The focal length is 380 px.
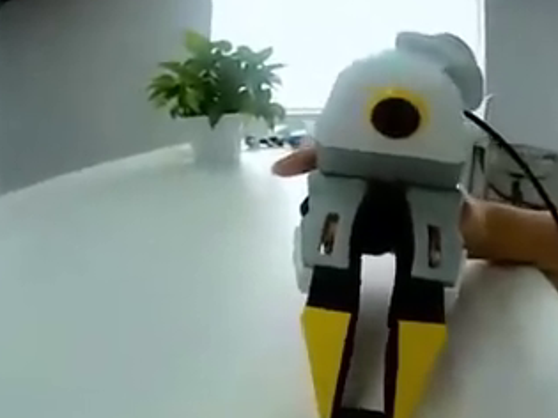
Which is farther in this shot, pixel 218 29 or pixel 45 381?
pixel 218 29

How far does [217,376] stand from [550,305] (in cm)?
24.2

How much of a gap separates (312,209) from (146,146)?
8.322ft

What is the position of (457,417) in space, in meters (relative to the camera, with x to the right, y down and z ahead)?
(0.080, 0.091, 0.135)

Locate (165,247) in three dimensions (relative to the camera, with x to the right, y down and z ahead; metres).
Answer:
(-0.115, 0.036, 0.368)

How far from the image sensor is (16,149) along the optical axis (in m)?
2.597

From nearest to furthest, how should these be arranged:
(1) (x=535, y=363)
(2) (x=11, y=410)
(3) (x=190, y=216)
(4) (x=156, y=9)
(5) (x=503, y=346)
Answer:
(2) (x=11, y=410)
(1) (x=535, y=363)
(5) (x=503, y=346)
(3) (x=190, y=216)
(4) (x=156, y=9)

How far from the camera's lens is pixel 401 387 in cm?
13.5

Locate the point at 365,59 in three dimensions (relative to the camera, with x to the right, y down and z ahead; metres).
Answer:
(0.040, -0.075, 0.170)

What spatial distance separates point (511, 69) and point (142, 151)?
2493 mm

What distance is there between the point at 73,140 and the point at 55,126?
22.2 cm

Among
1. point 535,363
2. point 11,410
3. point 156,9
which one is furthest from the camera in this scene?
point 156,9

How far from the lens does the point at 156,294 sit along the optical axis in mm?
267

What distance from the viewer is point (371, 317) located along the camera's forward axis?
22.5cm

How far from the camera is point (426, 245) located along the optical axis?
17.7cm

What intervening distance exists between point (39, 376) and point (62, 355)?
2.3 cm

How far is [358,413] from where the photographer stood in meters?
0.138

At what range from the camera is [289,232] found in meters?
0.397

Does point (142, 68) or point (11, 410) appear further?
point (142, 68)

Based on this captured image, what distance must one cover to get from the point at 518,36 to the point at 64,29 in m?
3.202

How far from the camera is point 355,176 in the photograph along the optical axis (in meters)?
0.209

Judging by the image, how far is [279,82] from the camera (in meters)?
1.100
